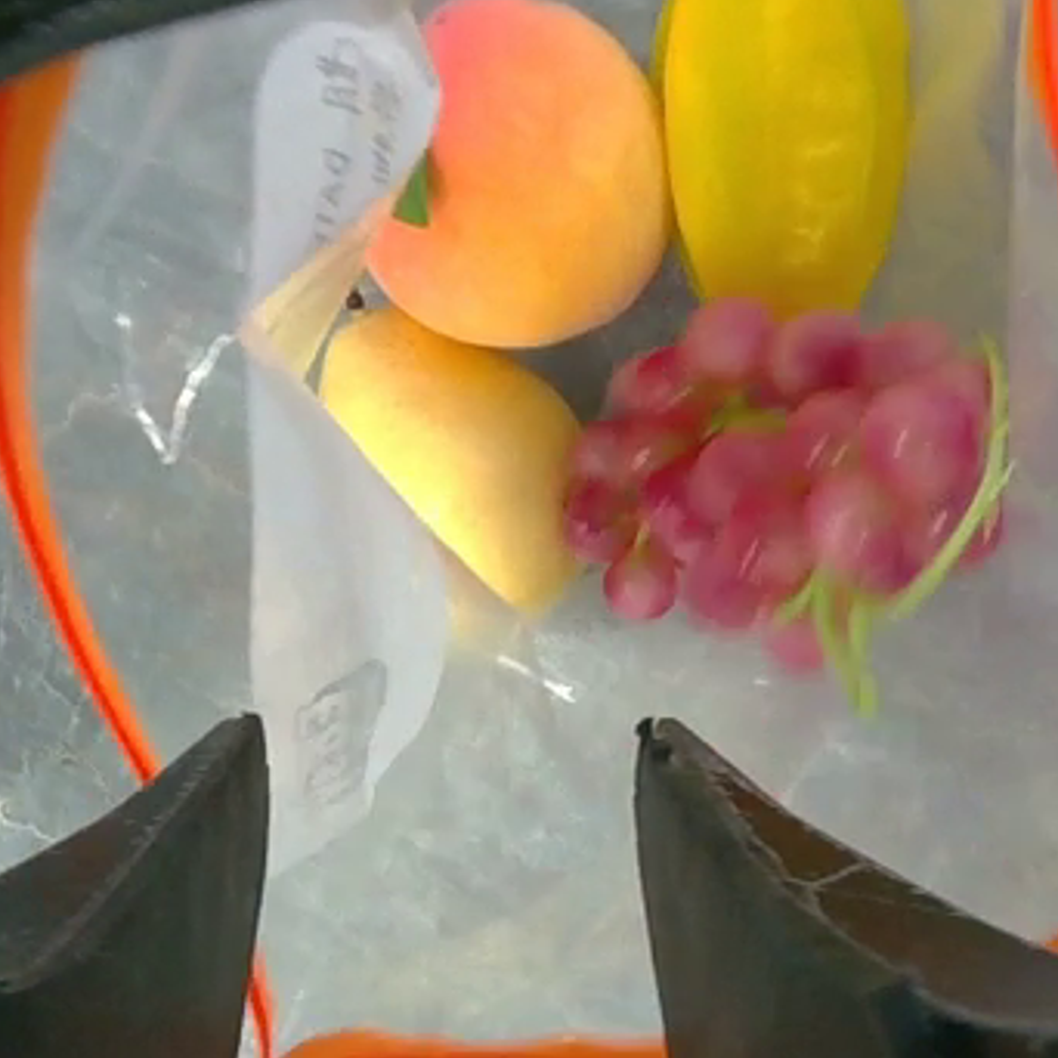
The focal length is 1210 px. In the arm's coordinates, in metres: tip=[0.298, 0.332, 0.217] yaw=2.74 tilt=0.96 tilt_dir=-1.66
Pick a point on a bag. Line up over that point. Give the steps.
Bag: pixel (137, 400)
Going straight down, the gripper lands at: (739, 661)
Gap right in the picture ≈ -0.204 m
Gap up in the picture ≈ 0.085 m
Picture right, in the arm's axes = (cos(yaw), sin(yaw)) = (cos(2.74), sin(2.74)) = (-0.920, 0.391)
Picture up, in the arm's axes = (-sin(yaw), cos(yaw)) = (-0.391, -0.920)
Move = gap right * picture right + gap up * picture up = -0.204 * (-0.920, 0.391) + 0.085 * (-0.391, -0.920) = (0.154, -0.158) m
New position = tip + move = (0.298, 0.332) + (0.154, -0.158) = (0.452, 0.174) m
Distance to move = sqrt(0.154^2 + (-0.158)^2) = 0.221 m
Lined up before the move (within 0.02 m)? 0.221 >= 0.02, so no
